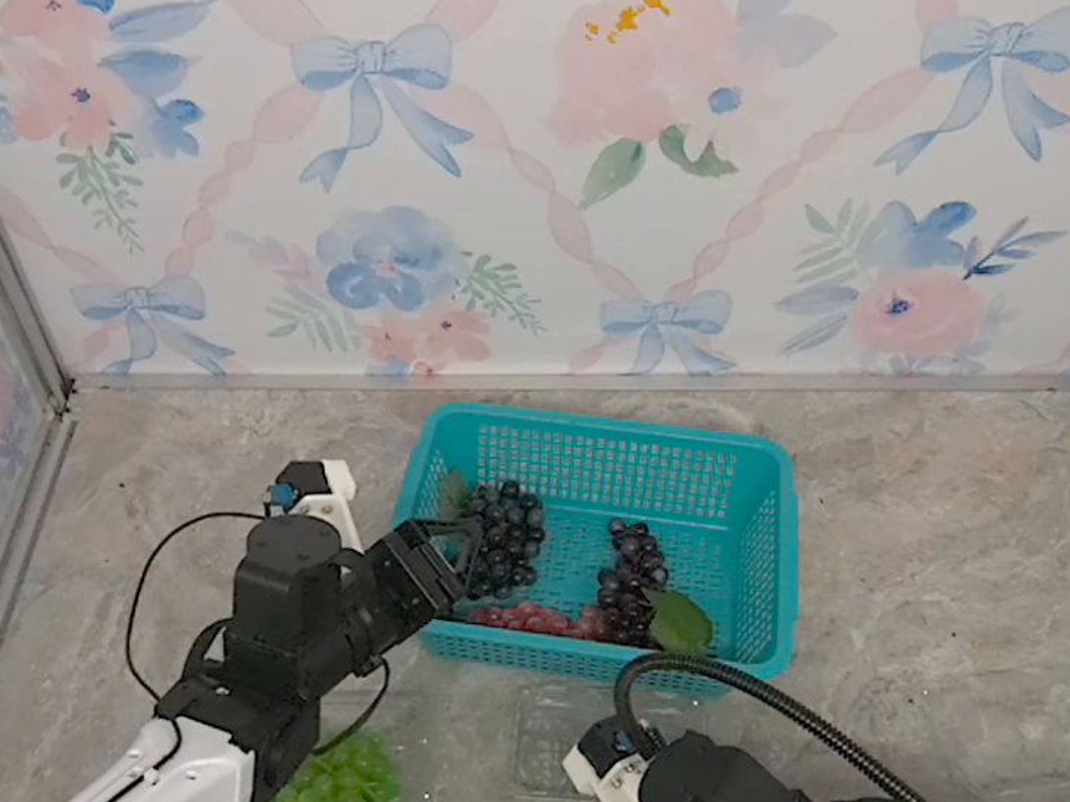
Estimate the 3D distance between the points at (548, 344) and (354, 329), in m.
0.216
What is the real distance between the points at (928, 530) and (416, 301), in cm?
58.3
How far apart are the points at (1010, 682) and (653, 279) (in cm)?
52.9
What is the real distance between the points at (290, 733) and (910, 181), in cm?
80.6
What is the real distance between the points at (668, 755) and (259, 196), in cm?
71.0
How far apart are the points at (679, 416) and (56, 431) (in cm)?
69.9
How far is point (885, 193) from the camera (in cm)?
107.9
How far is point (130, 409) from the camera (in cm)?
121.3
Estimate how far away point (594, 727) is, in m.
0.727
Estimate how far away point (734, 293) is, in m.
1.183
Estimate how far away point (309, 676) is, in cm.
68.2
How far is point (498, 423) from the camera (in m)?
1.071
